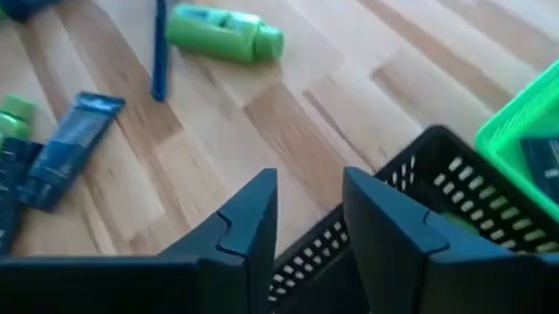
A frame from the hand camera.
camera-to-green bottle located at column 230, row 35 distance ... 26.8 centimetres
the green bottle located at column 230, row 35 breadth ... 3.8 centimetres
